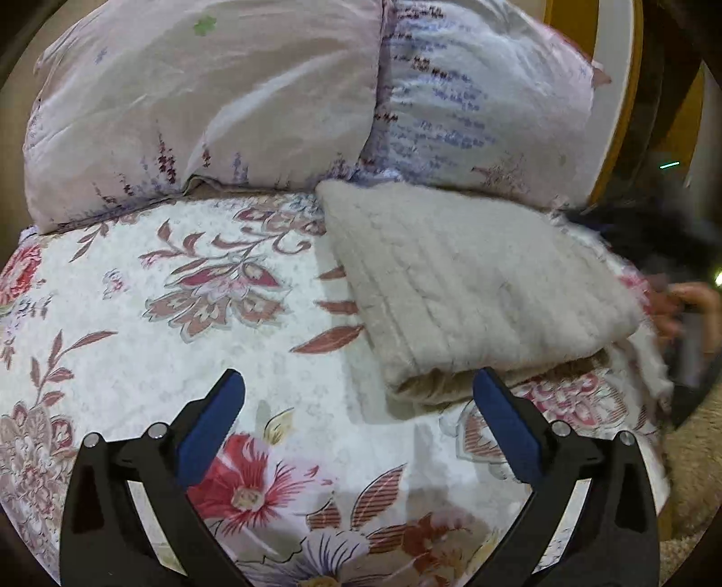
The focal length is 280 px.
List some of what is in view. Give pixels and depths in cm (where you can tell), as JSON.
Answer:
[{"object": "folded beige cable-knit sweater", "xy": [474, 284]}, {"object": "floral bedspread", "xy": [180, 316], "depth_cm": 15.8}]

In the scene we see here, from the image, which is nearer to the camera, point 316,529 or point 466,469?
point 316,529

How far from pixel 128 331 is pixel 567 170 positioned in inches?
24.14

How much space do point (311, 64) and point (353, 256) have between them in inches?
8.61

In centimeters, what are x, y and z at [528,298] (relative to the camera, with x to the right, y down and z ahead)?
(9.9, 0.1, 14.2)

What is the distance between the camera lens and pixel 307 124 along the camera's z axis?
0.805ft

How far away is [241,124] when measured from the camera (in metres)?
0.221

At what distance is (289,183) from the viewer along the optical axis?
11.44 inches

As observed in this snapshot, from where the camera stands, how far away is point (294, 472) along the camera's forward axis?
0.106 metres

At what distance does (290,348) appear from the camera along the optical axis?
0.156 meters

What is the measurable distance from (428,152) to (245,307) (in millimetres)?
298

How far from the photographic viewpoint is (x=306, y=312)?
17.9 centimetres

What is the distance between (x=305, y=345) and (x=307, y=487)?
82mm

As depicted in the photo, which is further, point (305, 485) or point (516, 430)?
point (305, 485)

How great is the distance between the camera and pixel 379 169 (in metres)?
0.336

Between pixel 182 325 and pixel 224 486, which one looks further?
pixel 182 325

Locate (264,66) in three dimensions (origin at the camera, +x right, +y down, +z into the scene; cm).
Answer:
(-9.4, -22.5, 19.1)

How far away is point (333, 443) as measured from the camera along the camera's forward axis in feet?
0.394
